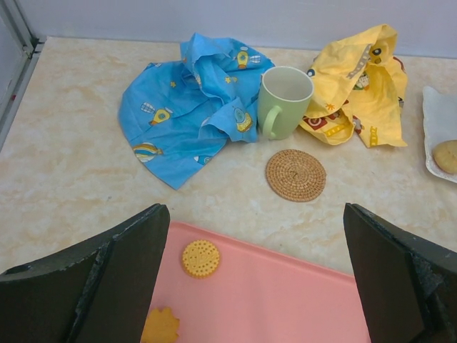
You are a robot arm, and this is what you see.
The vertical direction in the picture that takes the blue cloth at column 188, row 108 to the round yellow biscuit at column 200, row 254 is down.
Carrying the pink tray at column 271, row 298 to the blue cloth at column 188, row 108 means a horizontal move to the left in the frame.
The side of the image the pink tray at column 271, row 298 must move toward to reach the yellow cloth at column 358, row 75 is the right.
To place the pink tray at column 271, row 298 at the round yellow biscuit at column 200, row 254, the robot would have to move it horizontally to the left in the image.
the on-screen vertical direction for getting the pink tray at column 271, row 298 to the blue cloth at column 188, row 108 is up
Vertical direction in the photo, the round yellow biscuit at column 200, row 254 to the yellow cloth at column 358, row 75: up.
